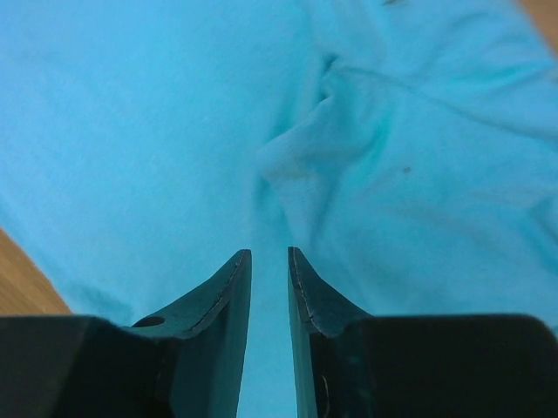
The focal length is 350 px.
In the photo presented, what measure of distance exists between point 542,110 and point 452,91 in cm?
4.2

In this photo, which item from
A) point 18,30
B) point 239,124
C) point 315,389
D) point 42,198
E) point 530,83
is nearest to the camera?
point 315,389

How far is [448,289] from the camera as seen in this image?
187 mm

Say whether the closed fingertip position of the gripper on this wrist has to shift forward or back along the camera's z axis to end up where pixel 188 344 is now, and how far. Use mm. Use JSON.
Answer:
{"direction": "back", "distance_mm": 90}

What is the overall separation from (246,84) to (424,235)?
128mm

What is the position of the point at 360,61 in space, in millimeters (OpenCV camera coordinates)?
(41, -77, 175)

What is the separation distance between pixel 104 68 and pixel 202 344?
0.209 metres

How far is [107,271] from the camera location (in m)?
0.251

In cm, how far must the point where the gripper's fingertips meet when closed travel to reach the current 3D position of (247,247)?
7.0

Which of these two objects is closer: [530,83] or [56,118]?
[530,83]

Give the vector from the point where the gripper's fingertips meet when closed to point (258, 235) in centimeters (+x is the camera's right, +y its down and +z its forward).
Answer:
(-0.9, -0.4, 6.4)

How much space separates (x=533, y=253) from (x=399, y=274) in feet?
0.217

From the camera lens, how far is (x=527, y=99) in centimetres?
15.9

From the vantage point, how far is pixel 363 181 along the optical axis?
0.186 metres

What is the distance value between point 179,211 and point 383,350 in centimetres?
20.6

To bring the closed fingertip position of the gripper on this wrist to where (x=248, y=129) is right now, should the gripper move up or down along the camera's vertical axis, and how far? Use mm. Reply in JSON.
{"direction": "up", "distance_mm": 67}

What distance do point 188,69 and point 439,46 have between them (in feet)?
0.442

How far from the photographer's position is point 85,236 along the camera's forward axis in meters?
0.248

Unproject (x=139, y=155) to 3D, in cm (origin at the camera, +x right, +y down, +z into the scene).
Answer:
(-9.1, -3.6, 22.1)

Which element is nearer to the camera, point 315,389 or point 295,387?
point 315,389

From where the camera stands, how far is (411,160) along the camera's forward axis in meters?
0.175

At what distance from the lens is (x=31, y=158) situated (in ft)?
0.804

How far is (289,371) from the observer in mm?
229

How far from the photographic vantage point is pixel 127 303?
0.253 metres

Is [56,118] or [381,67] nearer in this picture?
[381,67]

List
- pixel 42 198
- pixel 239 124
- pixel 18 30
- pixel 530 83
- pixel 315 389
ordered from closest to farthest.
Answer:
pixel 315 389
pixel 530 83
pixel 239 124
pixel 18 30
pixel 42 198

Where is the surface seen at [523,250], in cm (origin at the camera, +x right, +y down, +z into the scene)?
(12.4, 2.0, 17.4)
